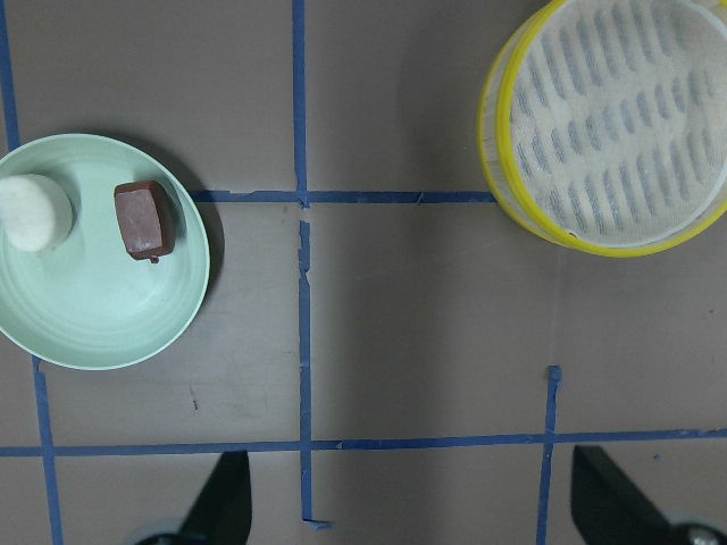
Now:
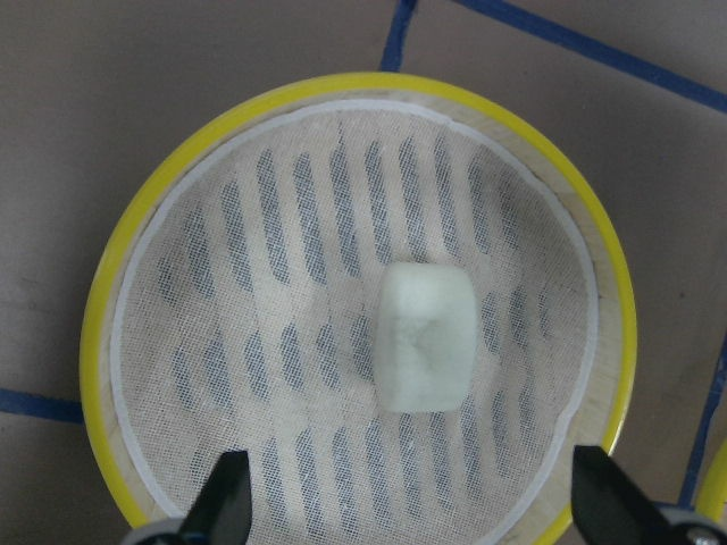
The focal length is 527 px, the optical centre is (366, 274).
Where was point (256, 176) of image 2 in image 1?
[543, 45]
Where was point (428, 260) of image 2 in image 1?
[638, 68]
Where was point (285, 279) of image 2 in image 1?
[566, 96]
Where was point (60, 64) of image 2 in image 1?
[427, 18]
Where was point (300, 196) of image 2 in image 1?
[565, 50]
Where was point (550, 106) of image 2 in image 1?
out of view
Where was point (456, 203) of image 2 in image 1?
[648, 32]
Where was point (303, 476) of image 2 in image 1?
[592, 198]
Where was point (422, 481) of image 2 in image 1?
[655, 191]
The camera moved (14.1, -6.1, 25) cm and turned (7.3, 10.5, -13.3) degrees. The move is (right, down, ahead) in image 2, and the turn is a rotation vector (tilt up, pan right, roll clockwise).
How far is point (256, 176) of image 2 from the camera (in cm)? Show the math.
Same point in image 1: (543, 45)
Lens distortion: small
With the camera's turn undone = (543, 45) rotated by (-7.3, -10.5, 13.3) degrees = (472, 161)
Disparity in x = 472 − 256 = 216 px
Pixels from centre = 472 − 366 = 106 px
Depth = (focal length × move right − pixels from centre × move ahead) / disparity = (527 × 14.1 − 106 × 25) / 216 = (7430.7 − 2650) / 216 = 4780.7 / 216 = 22.1 cm
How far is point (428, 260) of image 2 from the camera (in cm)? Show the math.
Same point in image 1: (638, 68)
Lens distortion: small
With the camera's turn undone = (638, 68) rotated by (-7.3, -10.5, 13.3) degrees = (547, 204)
Disparity in x = 547 − 428 = 119 px
Pixels from centre = 547 − 366 = 181 px
Depth = (focal length × move right − pixels from centre × move ahead) / disparity = (527 × 14.1 − 181 × 25) / 119 = (7430.7 − 4525) / 119 = 2905.7 / 119 = 24.4 cm
